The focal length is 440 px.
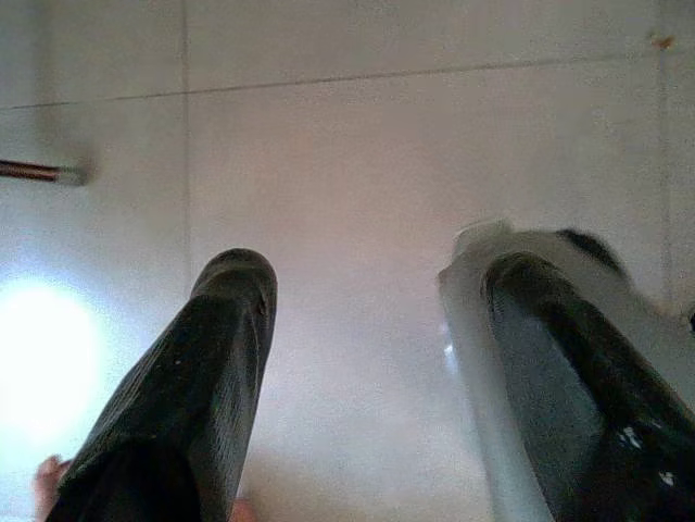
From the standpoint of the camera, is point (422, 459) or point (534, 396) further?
point (422, 459)

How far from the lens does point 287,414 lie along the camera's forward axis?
550mm

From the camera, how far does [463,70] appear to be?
528mm

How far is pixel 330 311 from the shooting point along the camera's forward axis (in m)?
0.542

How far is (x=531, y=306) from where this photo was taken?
7.8 cm

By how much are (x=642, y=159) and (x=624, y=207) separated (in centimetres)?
5.9

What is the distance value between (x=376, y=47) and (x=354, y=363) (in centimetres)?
38.9

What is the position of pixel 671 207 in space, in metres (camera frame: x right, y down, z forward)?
(0.367, -0.060, 0.500)

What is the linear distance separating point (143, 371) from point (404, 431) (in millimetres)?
524

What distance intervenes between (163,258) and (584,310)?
0.576 meters

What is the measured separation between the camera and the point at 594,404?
6.0 centimetres

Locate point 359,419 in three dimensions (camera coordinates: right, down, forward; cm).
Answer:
(1.2, 19.6, 54.2)

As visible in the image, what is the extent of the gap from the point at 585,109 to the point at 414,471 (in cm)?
47.7

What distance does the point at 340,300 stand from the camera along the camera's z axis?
1.773 feet

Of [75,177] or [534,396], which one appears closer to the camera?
[534,396]

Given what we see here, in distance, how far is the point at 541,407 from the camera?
2.91 inches

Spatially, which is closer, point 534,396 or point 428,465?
point 534,396

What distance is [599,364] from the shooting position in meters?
0.062

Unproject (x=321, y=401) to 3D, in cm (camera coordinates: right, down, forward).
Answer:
(-3.5, 17.6, 54.6)

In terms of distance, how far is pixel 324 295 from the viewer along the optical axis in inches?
21.37

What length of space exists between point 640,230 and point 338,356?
1.251ft
